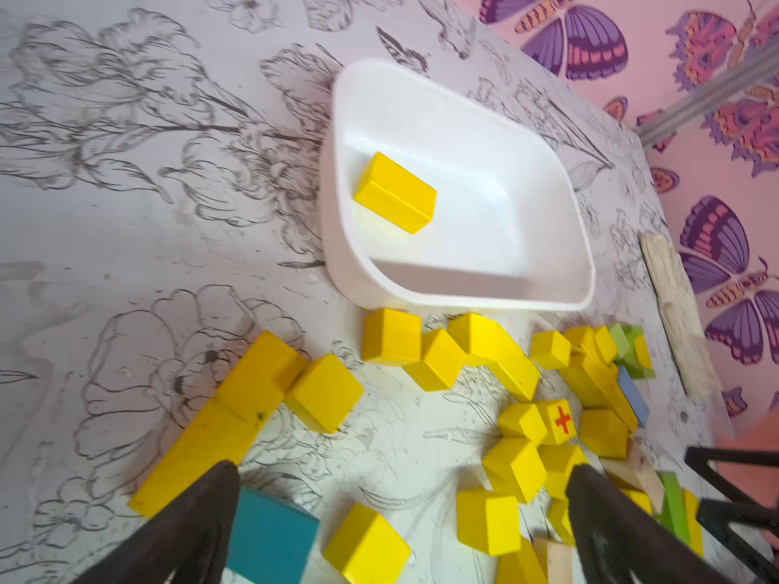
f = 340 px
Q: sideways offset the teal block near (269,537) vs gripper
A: left by 62 mm
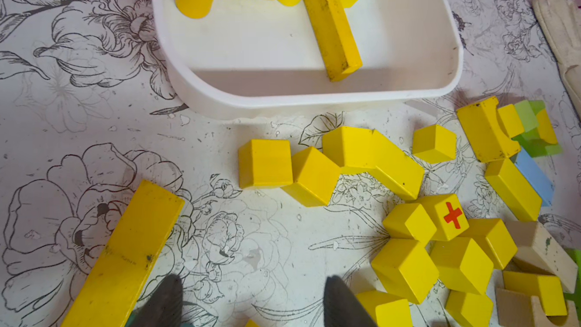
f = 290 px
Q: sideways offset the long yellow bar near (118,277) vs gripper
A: left by 77 mm
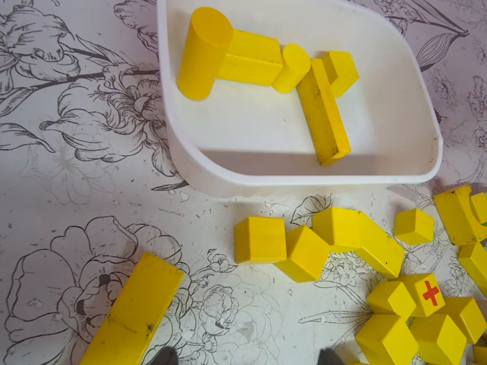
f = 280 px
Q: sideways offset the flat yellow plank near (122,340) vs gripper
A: left by 74 mm
